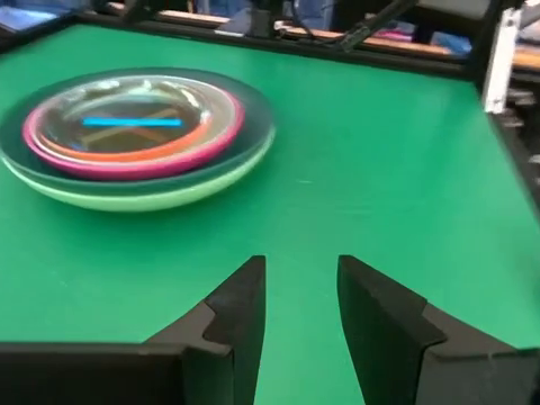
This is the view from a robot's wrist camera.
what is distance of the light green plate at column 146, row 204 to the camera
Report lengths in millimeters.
269 mm
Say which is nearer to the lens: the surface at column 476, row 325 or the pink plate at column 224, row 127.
The surface at column 476, row 325
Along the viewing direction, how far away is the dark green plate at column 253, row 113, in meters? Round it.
0.37 m
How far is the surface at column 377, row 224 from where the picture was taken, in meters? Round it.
0.32 m
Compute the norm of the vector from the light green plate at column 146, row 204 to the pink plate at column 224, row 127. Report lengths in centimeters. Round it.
11 cm
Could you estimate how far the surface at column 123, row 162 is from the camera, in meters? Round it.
0.27 m
